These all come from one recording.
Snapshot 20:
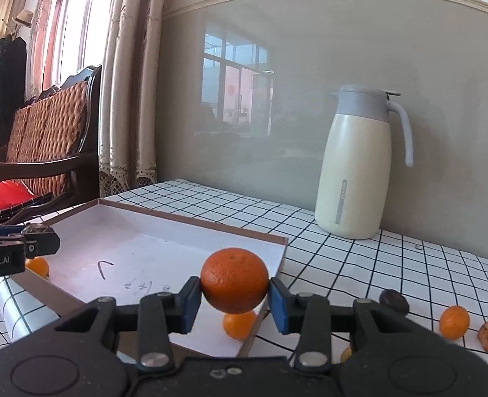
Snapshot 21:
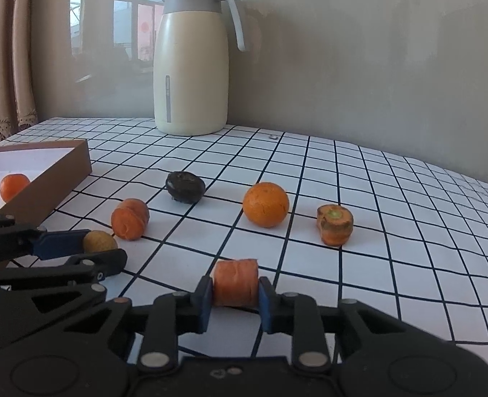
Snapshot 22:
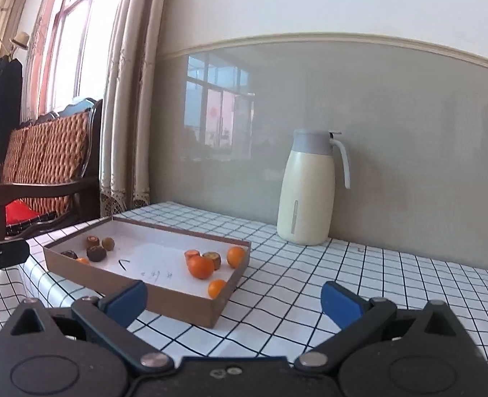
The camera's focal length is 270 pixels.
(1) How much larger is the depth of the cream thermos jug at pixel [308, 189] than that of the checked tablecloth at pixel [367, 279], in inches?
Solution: The cream thermos jug at pixel [308, 189] is farther by 5.4 inches.
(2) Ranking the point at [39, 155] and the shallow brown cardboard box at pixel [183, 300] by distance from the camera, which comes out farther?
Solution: The point at [39, 155] is the more distant one.
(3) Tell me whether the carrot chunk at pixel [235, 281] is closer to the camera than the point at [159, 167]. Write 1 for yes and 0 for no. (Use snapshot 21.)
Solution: 1
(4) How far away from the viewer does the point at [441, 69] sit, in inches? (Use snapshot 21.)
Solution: Somewhere near 14.1 inches.
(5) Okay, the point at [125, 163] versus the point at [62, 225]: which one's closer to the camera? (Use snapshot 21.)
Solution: the point at [62, 225]
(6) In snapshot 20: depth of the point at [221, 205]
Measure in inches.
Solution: 23.0 inches or so.
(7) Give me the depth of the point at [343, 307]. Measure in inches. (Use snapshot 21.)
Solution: 3.3 inches from the camera.
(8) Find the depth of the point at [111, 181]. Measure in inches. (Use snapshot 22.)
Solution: About 34.1 inches.
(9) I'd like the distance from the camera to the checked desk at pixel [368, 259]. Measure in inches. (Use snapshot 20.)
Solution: It's 15.2 inches away.
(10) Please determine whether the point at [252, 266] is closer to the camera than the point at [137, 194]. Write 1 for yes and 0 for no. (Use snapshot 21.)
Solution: 1
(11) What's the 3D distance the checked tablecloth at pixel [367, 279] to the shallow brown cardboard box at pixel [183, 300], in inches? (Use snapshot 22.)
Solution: Looks like 13.8 inches.
